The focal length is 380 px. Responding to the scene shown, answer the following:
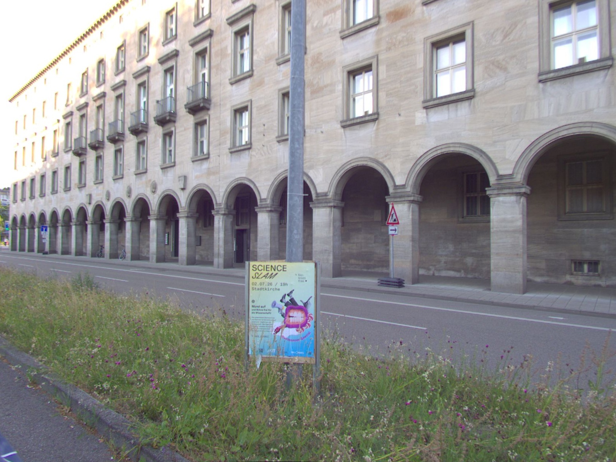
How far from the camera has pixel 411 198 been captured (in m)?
14.7

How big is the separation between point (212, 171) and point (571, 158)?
17.0 meters

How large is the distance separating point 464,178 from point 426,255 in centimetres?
370

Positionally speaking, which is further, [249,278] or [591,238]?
[249,278]

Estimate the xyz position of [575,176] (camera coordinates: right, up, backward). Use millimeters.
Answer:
(9873, 1976, -14929)

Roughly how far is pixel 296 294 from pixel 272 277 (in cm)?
535

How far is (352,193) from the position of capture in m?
20.4

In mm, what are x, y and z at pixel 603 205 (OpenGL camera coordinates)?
(10479, 875, -14438)

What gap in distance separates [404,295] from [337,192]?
596cm

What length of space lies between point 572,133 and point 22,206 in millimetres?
55071

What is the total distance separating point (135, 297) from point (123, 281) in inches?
214

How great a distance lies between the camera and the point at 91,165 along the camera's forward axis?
3284cm

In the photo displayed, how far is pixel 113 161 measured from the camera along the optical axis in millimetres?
30138

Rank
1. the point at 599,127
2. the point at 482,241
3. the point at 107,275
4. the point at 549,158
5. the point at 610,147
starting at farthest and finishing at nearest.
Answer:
the point at 107,275 > the point at 482,241 > the point at 549,158 > the point at 610,147 > the point at 599,127

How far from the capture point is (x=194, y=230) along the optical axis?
79.3 feet

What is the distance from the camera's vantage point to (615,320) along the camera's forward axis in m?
9.46

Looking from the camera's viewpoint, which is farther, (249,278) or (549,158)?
(249,278)

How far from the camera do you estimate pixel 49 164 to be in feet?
131

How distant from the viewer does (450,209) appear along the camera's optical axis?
17294mm

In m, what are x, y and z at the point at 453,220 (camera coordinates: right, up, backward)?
(6.32, 0.43, -17.24)

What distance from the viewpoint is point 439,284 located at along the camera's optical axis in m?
14.9

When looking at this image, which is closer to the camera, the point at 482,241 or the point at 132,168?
the point at 482,241

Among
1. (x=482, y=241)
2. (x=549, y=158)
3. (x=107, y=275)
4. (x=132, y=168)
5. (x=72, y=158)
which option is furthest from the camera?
(x=72, y=158)
